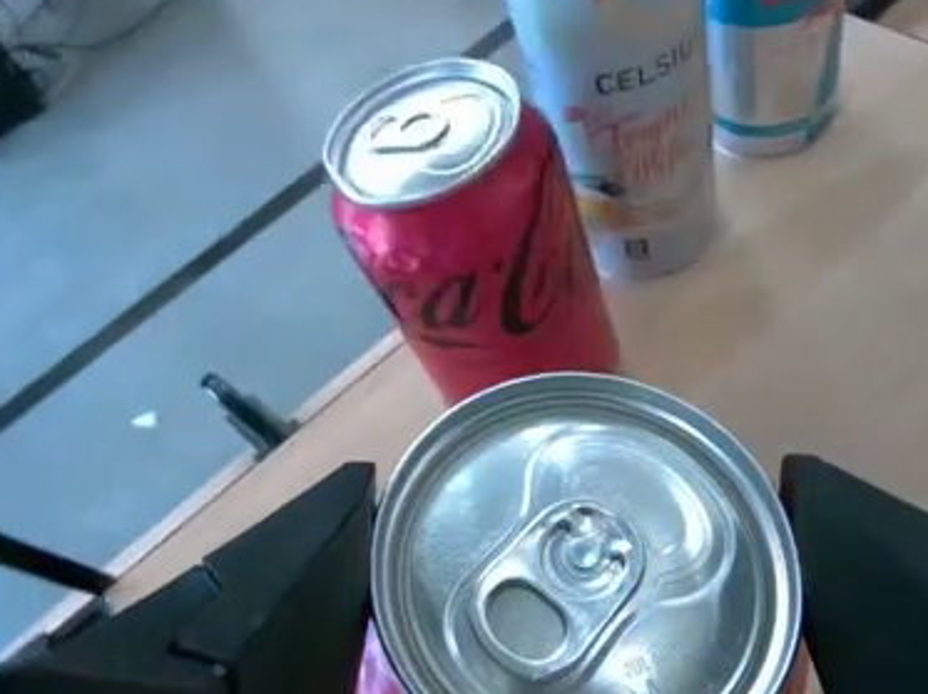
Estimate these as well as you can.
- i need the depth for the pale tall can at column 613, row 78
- 235 mm.
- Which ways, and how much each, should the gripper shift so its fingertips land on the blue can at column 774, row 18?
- 82 mm to the right / 72 mm up / 205 mm forward.
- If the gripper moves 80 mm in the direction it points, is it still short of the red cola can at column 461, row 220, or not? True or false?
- True.
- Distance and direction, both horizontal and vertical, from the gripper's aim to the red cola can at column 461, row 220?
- 21 mm to the left / 20 mm up.
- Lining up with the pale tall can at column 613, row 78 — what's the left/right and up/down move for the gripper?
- 21 mm to the right / 53 mm up.
